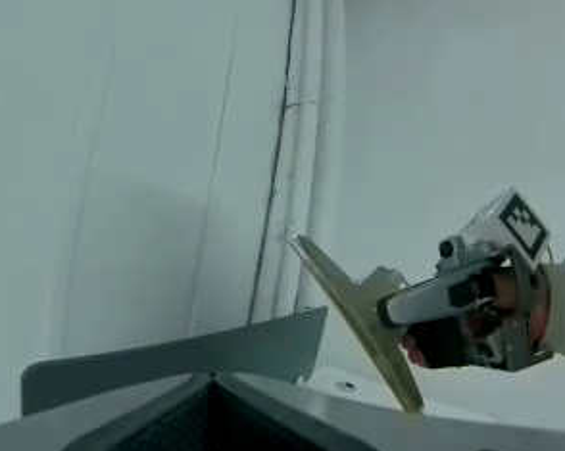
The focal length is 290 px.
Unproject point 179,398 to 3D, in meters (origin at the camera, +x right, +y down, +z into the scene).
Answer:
(-0.030, 0.054, 0.077)

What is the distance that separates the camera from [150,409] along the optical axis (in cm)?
6.7

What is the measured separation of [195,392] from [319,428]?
1.66 inches

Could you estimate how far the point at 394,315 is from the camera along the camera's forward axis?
229mm

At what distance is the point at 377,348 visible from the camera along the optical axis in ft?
0.726

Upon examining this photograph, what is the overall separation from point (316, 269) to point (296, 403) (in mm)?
160

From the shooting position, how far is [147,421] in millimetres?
60

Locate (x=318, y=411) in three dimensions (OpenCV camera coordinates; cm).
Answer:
(1.2, 5.3, 7.7)

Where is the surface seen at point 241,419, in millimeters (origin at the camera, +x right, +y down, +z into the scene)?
(-11, 62, 81)

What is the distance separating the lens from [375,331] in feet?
0.746

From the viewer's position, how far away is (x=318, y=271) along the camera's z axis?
23.8 cm

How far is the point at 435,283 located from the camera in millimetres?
229

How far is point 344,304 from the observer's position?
0.233 meters

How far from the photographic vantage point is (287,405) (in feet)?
0.259
